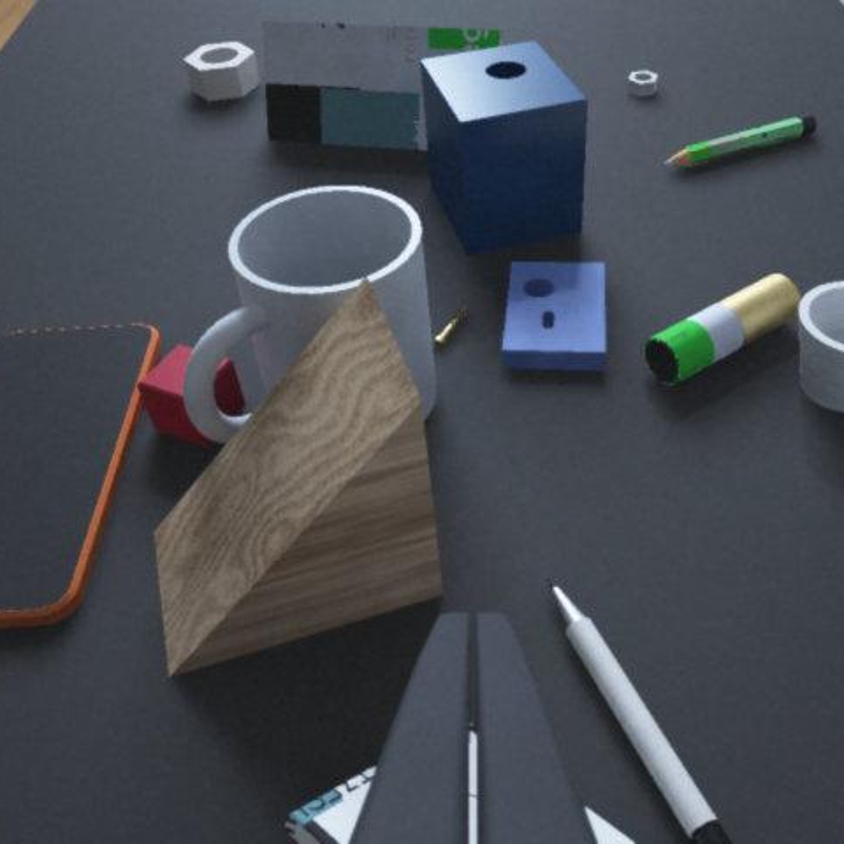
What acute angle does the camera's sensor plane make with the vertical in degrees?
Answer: Around 44°.
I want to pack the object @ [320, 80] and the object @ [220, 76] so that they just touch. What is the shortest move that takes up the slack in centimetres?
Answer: Around 5 cm.
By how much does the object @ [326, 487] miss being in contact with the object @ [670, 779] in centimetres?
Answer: Around 3 cm.
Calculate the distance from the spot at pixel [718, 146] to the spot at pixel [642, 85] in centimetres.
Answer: Around 9 cm.
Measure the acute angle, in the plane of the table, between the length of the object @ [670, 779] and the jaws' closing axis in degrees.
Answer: Around 66°.
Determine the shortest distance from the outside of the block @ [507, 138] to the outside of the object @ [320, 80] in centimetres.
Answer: Around 2 cm.
